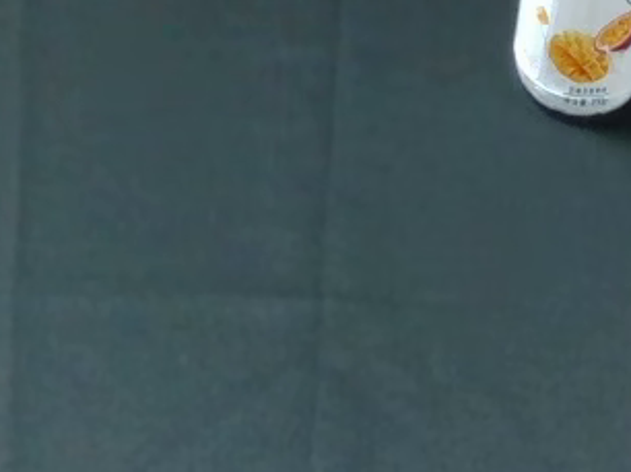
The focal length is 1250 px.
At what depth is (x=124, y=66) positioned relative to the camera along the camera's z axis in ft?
1.547

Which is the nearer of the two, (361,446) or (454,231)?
(361,446)

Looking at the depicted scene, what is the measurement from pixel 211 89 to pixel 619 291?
16.5 centimetres

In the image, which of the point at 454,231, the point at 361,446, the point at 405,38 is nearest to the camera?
the point at 361,446

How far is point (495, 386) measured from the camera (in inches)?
15.36

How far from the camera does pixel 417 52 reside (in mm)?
473

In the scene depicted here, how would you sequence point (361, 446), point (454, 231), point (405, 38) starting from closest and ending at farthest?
1. point (361, 446)
2. point (454, 231)
3. point (405, 38)

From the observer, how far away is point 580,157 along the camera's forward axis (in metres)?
0.443

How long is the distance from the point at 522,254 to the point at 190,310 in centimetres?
11.2

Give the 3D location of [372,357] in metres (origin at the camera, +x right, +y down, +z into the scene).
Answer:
(0.018, 0.039, 0.397)

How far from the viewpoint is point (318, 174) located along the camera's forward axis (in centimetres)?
44.1

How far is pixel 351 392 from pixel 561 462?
68mm

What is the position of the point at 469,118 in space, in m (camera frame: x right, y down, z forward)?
(0.055, -0.042, 0.454)

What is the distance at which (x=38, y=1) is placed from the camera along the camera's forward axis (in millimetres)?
492

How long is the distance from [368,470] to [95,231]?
0.127 metres

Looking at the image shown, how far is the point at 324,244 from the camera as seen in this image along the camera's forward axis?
1.389 ft

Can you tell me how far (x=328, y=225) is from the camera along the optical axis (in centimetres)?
42.8

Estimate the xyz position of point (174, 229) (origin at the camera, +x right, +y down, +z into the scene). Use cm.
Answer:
(-4.8, -0.2, 42.8)

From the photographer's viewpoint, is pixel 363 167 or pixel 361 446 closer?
pixel 361 446

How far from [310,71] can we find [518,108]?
7.8 cm

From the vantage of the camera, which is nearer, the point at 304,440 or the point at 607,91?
the point at 304,440

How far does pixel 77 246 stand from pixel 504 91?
0.163 meters

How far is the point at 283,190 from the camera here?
43.7 centimetres
